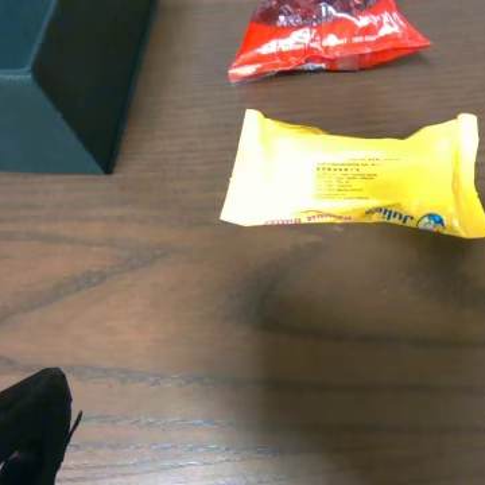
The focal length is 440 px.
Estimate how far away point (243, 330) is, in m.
0.208
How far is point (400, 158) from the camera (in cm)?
20.8
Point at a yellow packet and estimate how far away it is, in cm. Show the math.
Pixel: (353, 177)
Edges: (231, 171), (474, 176)
Size in pixels = √((474 - 231)² + (176 - 171)²) = 243 px
Actual size ≈ 12.2 cm
Distance from the camera = focal length · actual size / size in pixels = 440 · 12.2 / 243 = 22.1 cm
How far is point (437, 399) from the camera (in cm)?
19.2
